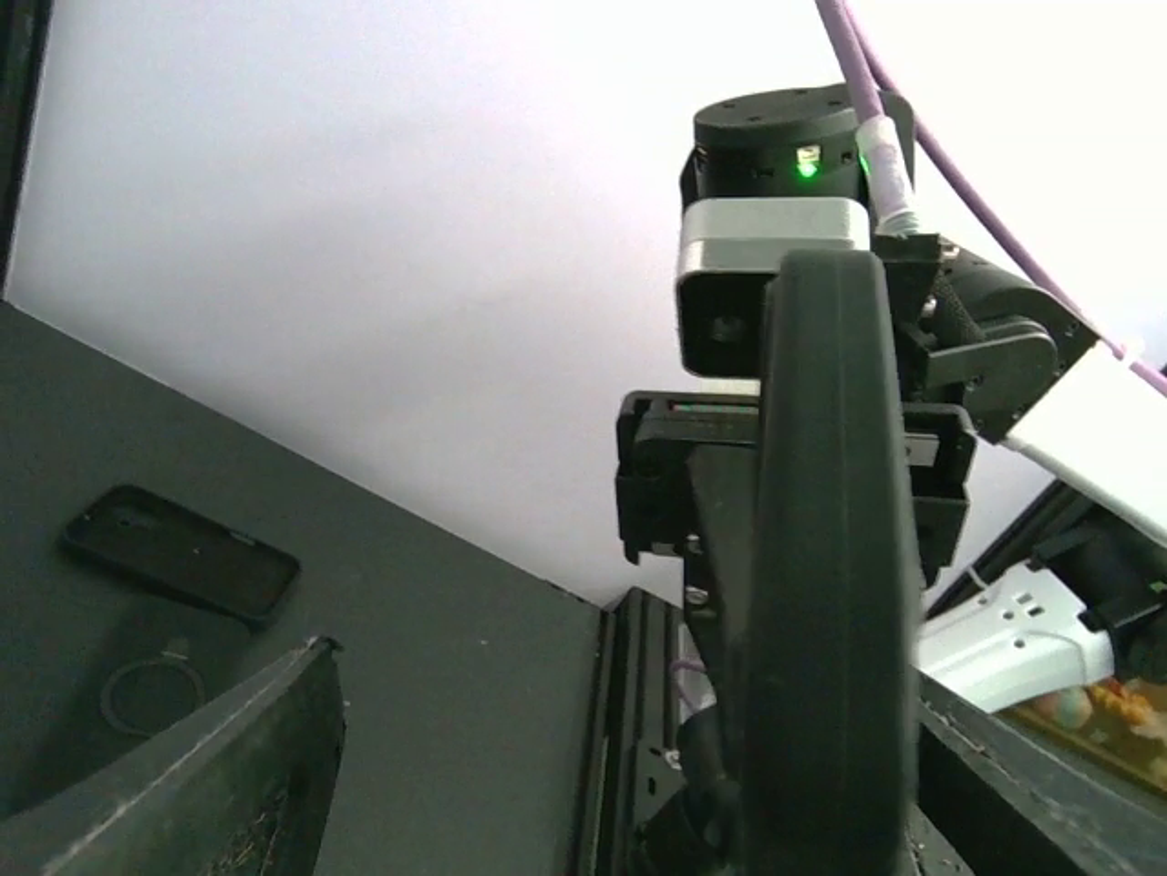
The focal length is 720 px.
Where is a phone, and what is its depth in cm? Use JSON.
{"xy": [143, 537], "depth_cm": 51.1}
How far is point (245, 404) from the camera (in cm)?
70.8
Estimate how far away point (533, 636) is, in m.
0.650
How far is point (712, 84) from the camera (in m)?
0.566
